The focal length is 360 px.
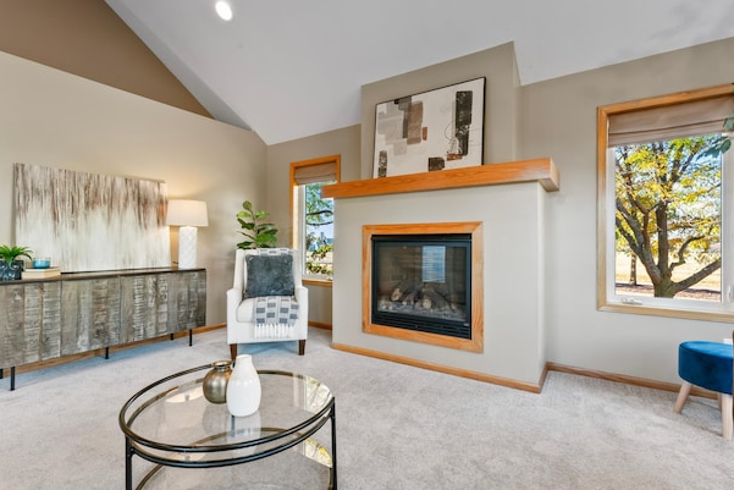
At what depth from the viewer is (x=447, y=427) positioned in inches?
81.0

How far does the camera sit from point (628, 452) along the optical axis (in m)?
1.84

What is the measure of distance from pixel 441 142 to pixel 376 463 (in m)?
2.47

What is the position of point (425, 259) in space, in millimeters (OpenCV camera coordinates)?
(510, 130, 3139)

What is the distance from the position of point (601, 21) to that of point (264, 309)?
344 cm

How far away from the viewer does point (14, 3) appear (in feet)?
10.4

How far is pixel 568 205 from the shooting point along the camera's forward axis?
3.01 metres

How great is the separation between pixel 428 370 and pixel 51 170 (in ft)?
12.0

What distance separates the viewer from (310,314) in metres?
4.54

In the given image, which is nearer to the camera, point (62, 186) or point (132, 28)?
point (62, 186)

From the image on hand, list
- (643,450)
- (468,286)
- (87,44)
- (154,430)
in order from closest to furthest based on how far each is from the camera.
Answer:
(154,430)
(643,450)
(468,286)
(87,44)

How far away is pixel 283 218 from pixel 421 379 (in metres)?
2.92

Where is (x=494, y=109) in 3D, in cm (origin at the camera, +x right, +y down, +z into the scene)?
(103, -110, 293)

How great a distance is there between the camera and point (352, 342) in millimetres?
3446

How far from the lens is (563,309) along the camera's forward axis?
119 inches

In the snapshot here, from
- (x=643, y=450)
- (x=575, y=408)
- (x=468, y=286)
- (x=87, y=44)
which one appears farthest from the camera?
(x=87, y=44)

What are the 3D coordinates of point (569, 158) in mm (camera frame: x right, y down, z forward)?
(1676, -718, 3002)

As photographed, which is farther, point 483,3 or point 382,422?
point 483,3

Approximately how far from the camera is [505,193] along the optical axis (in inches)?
106

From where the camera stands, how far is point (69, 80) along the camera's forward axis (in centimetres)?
318

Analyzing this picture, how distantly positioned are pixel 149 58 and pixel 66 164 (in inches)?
68.7

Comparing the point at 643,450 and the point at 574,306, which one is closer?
the point at 643,450

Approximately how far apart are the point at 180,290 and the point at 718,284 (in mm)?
4461
